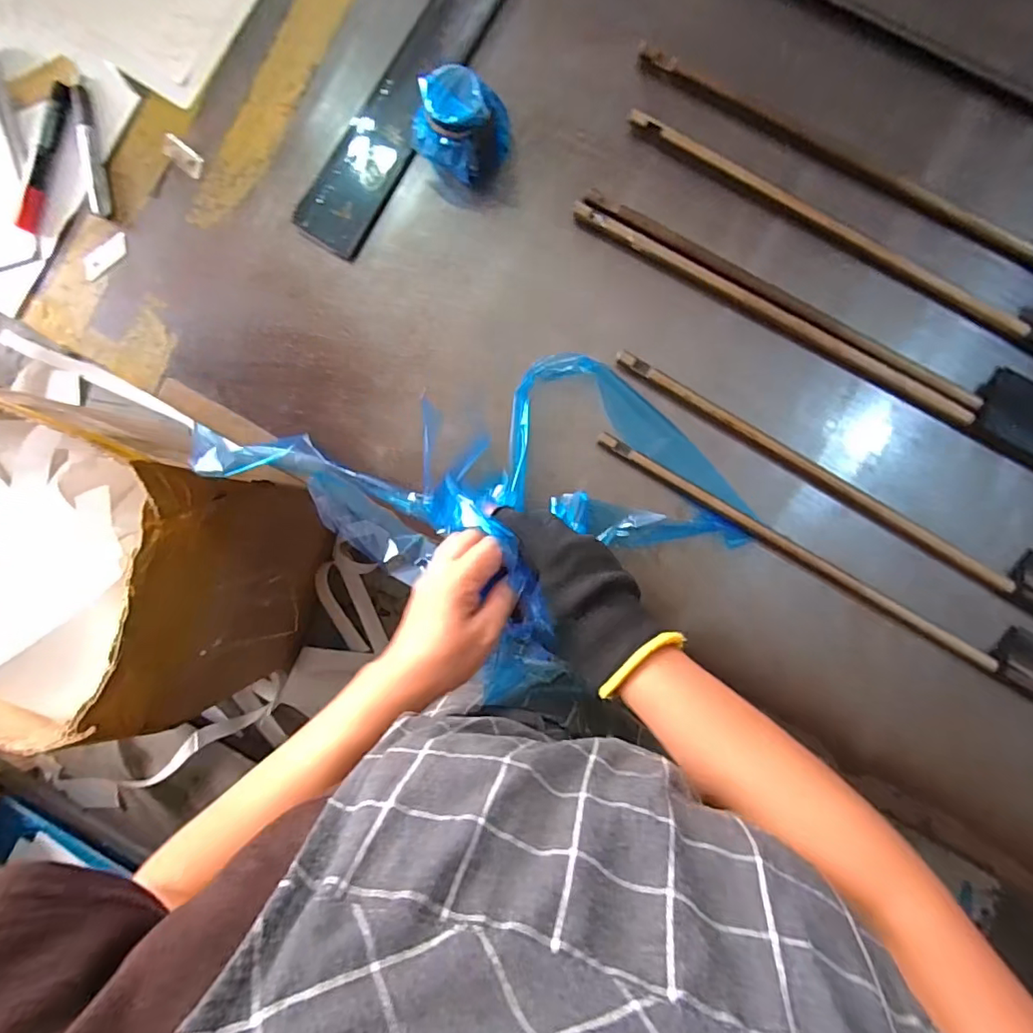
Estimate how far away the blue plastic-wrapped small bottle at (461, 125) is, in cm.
45.3
